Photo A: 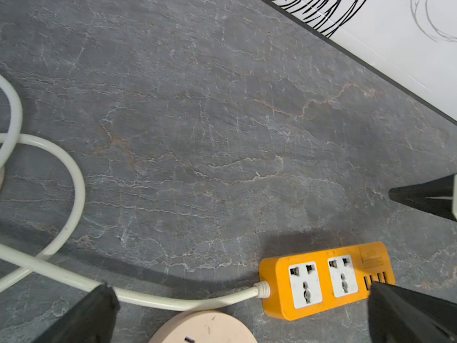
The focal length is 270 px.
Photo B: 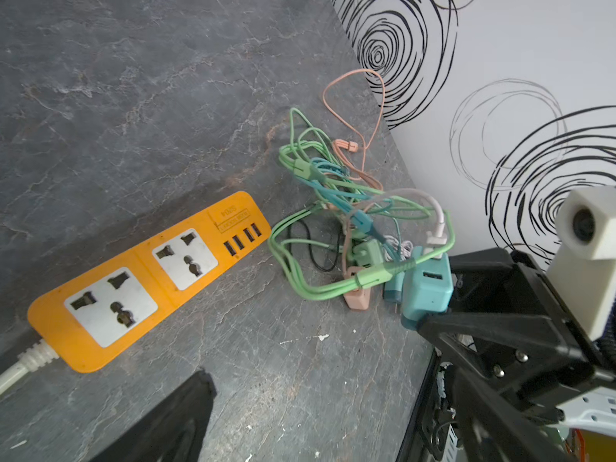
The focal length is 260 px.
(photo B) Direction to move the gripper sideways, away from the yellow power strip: right.
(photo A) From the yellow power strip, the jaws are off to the left as seen in the photo.
